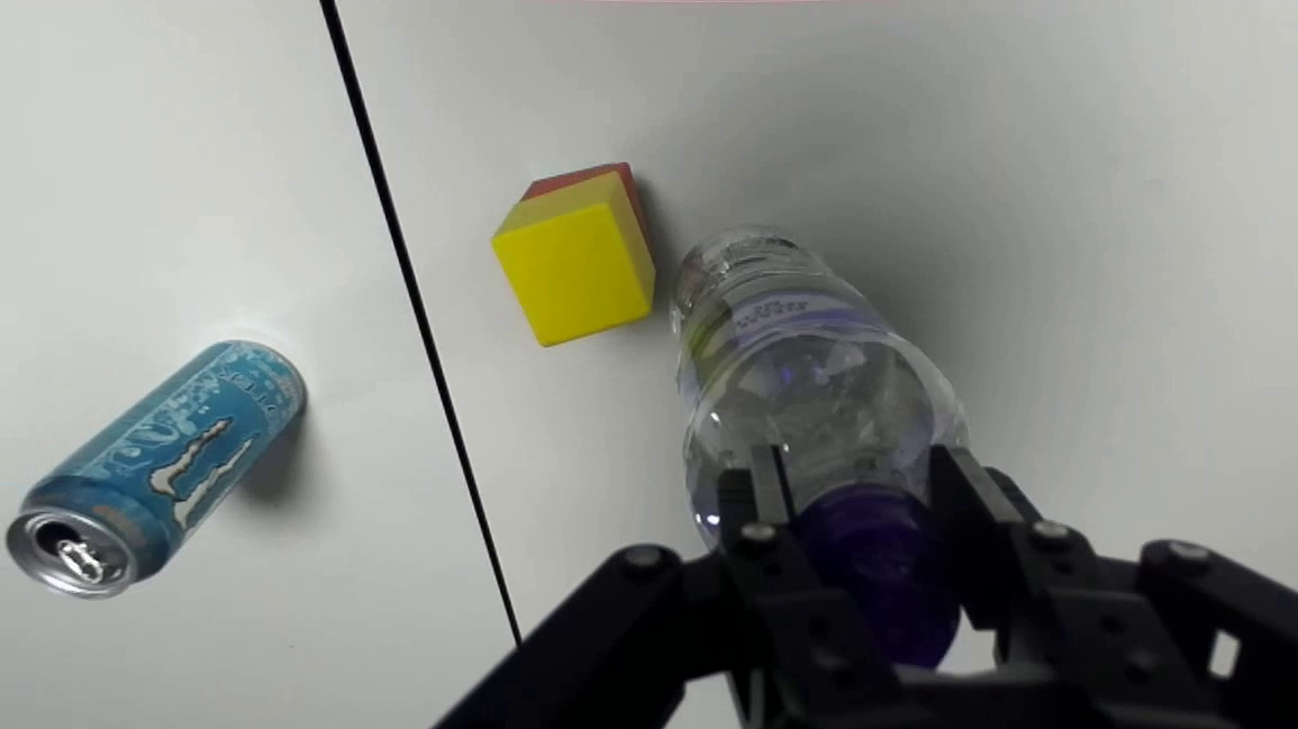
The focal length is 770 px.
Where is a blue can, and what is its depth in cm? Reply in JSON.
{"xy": [168, 459], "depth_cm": 38.2}
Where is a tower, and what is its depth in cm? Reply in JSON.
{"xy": [577, 271], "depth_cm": 30.2}
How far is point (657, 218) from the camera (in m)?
0.443
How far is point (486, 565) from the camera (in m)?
0.580
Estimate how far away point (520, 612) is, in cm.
60.4
